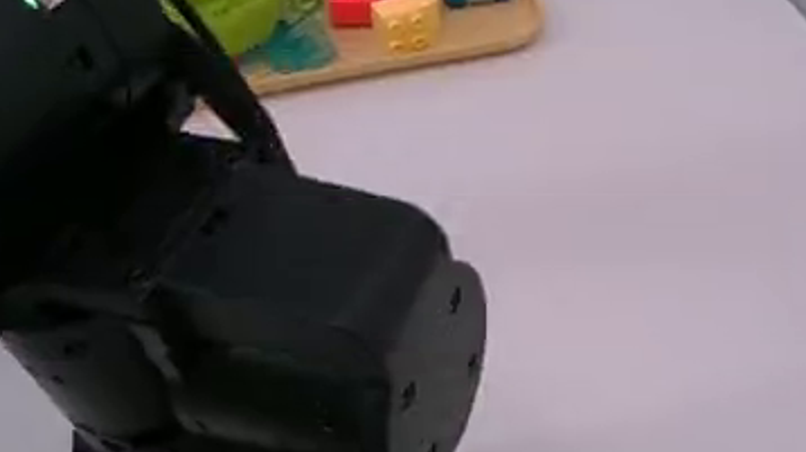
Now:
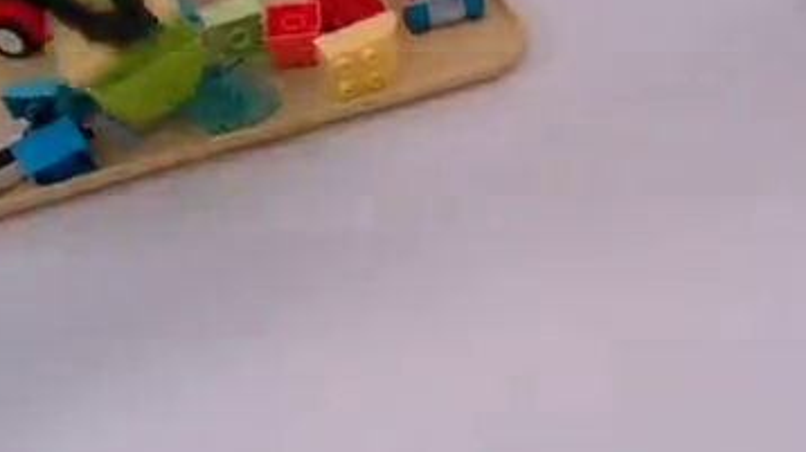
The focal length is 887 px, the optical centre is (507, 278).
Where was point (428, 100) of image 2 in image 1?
[461, 61]
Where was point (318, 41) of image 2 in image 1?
[374, 4]
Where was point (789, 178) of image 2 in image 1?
[751, 143]
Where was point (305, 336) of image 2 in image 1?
hidden
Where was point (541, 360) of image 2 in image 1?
[546, 262]
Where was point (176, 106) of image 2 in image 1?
[252, 49]
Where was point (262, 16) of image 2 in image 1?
out of view
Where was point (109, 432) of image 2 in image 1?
hidden
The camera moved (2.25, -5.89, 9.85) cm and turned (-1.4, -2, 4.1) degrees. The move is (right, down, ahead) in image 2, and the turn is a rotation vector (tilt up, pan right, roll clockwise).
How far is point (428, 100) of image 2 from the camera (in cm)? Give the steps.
Same point in image 1: (461, 61)
Lens distortion: small
With the camera's turn undone = (461, 61) rotated by (1.4, 2, -4.1) degrees = (476, 41)
Shift in y = 41 - 100 = -59 px
Pixels from centre = 41 - 278 = -237 px
Depth = (focal length * move down - pixels from centre * move ahead) / shift = (887 * (-5.89) - (-237) * 9.85) / (-59) = (-5224.43 - (-2334.45)) / (-59) = -2889.98 / (-59) = 49.0 cm
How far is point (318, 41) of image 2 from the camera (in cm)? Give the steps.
Same point in image 1: (374, 4)
Lens distortion: small
With the camera's turn undone = (374, 4) rotated by (1.4, 2, -4.1) degrees = (385, -9)
Shift in x = 385 - 318 = 67 px
Pixels from centre = 385 - 507 = -122 px
Depth = (focal length * move right - pixels from centre * move ahead) / shift = (887 * 2.25 - (-122) * 9.85) / 67 = (1995.75 - (-1201.7)) / 67 = 3197.45 / 67 = 47.7 cm
